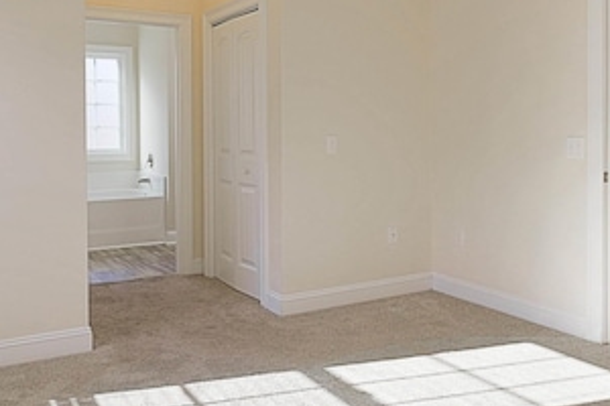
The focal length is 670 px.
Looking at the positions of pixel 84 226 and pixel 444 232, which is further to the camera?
pixel 444 232

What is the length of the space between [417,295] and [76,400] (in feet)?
8.38

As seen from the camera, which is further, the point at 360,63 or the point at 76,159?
the point at 360,63

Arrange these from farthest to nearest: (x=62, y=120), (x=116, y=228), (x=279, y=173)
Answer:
(x=116, y=228) → (x=279, y=173) → (x=62, y=120)

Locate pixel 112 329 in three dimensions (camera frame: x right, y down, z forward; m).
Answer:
(-1.14, 0.74, 4.15)

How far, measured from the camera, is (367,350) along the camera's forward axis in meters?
3.75

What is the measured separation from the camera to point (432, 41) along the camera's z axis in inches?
190

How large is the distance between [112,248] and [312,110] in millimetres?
3432

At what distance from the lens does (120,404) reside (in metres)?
3.05

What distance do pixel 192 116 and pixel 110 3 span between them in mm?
1076

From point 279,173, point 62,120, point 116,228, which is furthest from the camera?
point 116,228

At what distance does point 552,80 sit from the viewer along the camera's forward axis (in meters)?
3.91

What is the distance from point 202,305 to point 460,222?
73.9 inches

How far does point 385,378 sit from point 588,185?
1585 mm

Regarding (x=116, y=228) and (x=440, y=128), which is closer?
(x=440, y=128)

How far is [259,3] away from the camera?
4.44 m

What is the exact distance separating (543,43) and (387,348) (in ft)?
6.59

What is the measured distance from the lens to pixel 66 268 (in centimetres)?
367

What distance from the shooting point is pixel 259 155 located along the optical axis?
15.2 ft

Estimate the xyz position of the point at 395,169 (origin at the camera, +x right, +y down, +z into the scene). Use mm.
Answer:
(652, -250, 4822)

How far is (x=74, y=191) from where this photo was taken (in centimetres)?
364

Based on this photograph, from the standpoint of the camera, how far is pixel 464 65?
455cm

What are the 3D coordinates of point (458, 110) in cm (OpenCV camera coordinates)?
(107, -65, 465)
